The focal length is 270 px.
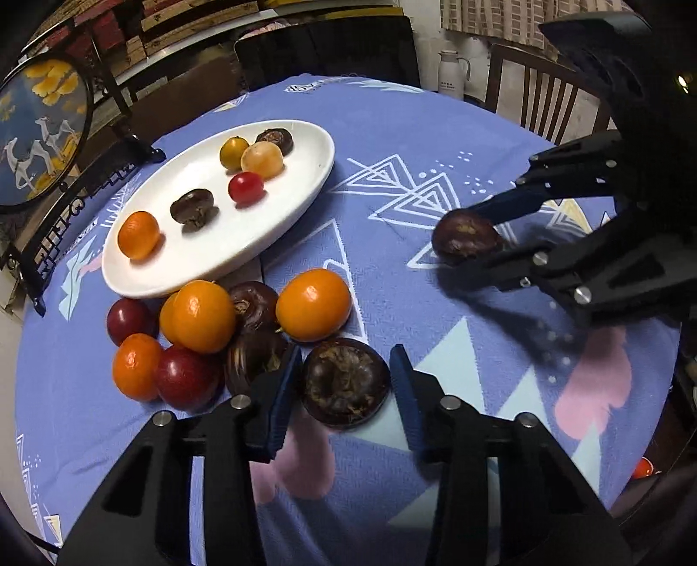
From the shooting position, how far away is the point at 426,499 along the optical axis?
8.8 centimetres

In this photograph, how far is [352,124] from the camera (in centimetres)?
29.7

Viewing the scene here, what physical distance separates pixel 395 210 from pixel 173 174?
28.1 centimetres

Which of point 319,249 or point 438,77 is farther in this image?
point 438,77

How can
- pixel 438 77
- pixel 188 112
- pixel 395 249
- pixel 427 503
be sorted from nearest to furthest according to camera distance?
pixel 427 503
pixel 395 249
pixel 188 112
pixel 438 77

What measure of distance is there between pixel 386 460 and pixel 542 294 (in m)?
0.13

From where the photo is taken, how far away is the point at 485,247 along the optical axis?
0.407 ft

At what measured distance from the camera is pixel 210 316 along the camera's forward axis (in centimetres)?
11.3

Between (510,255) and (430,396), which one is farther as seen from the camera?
(510,255)

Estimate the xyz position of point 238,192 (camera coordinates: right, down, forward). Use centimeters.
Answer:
(-8.9, -7.9, 20.4)

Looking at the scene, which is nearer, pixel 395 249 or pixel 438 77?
pixel 395 249

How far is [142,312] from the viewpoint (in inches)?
5.97

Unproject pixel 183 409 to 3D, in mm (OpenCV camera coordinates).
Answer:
(-85, 65, 112)

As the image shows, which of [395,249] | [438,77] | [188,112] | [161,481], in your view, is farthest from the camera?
[438,77]

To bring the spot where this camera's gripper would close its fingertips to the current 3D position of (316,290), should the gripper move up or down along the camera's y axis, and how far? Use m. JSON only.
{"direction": "up", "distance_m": 0.033}

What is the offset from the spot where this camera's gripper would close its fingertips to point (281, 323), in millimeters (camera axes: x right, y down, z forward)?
(-32, -16, 1)

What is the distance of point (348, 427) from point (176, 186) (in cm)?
32.2

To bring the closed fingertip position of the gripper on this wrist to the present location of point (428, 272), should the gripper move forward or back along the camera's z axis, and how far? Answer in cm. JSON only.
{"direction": "forward", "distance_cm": 3.0}

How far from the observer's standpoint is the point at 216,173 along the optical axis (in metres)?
0.27

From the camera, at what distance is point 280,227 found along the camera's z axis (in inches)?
6.35

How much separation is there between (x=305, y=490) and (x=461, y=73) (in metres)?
1.53

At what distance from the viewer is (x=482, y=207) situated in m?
0.14

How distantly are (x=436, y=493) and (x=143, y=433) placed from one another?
119 mm

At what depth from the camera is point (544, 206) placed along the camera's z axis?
17.6cm

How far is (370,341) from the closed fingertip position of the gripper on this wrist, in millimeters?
19

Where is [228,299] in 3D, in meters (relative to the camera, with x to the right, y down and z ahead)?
(-0.057, 0.006, 0.124)

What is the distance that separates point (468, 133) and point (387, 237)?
200 millimetres
